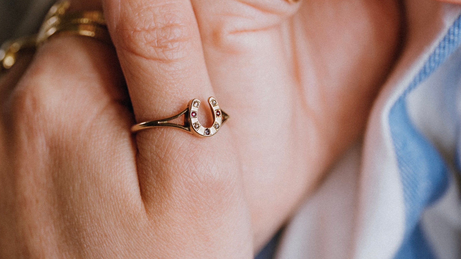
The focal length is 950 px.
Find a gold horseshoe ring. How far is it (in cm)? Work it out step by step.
Pixel: (189, 120)
Endpoints: (132, 128), (227, 115)
Span in pixels = √((227 − 132)² + (128 − 115)²) = 96 px
True span ≈ 2.0 cm
Depth = focal length × true span ÷ span in pixels = 950 × 2.0 ÷ 96 = 19.8 cm
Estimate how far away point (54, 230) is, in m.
0.211
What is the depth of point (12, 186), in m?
0.219
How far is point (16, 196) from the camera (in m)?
0.218
